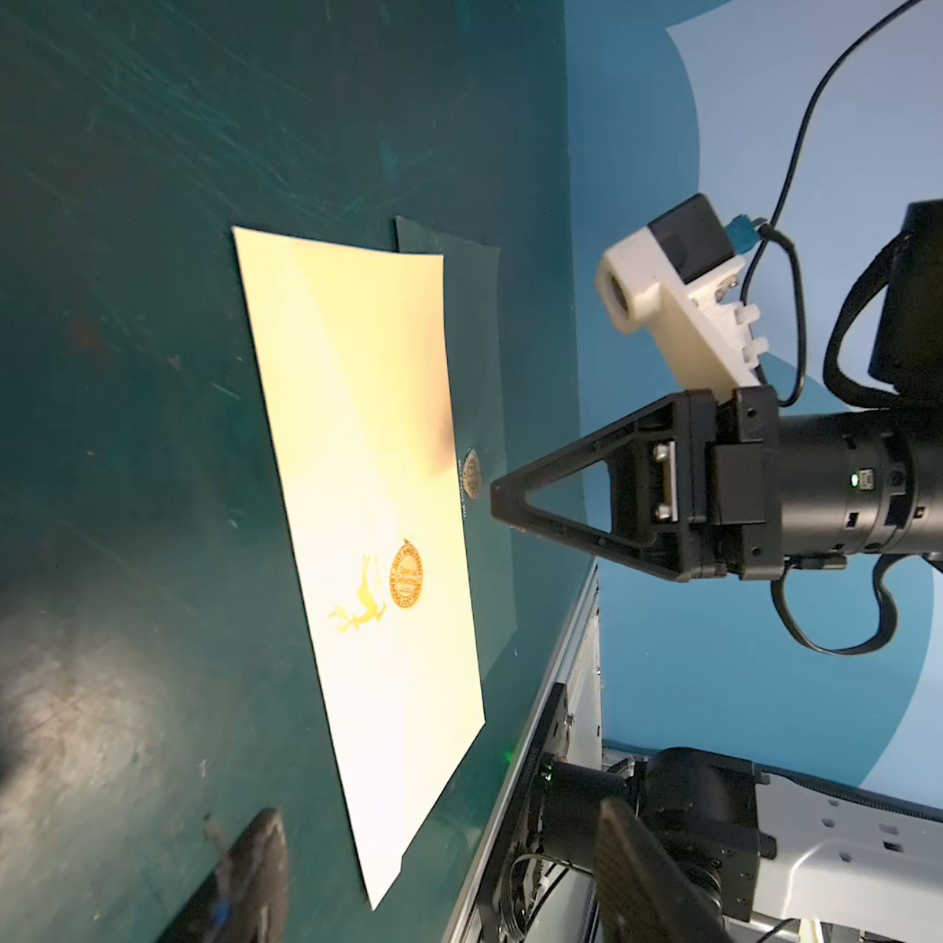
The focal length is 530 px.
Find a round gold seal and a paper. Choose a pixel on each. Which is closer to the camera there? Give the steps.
Round gold seal: pixel (409, 561), depth ≈ 22.0 cm
Paper: pixel (346, 309), depth ≈ 17.3 cm
Compare the depths: 17.3 < 22.0
Answer: paper
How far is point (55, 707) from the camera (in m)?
0.10
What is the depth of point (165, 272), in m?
0.12
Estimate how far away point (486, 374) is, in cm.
29.0
